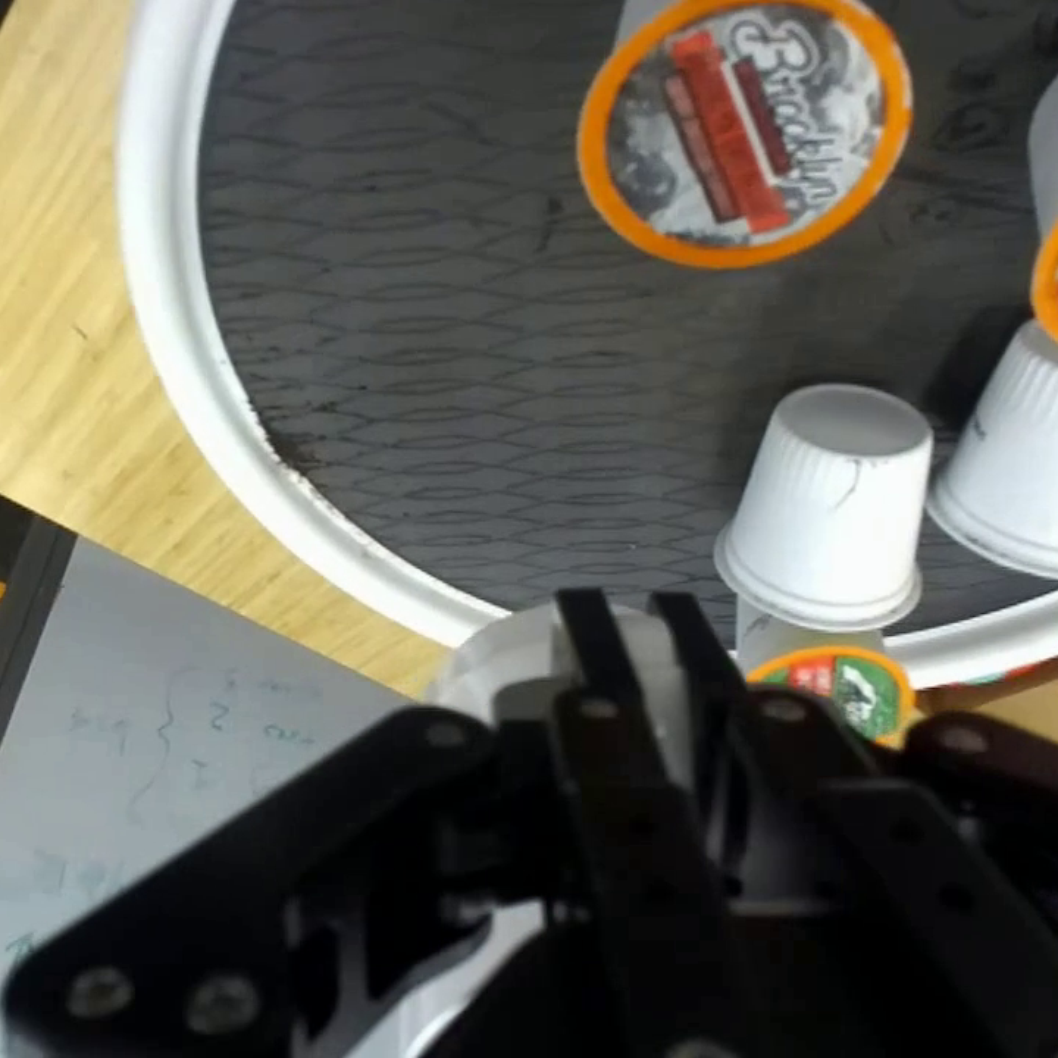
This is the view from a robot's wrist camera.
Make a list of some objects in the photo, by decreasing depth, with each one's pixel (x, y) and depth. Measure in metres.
- green object: [867, 691], 0.287 m
- coffee pod: [854, 670], 0.282 m
- white paper cup: [823, 532], 0.253 m
- coffee pod: [725, 134], 0.174 m

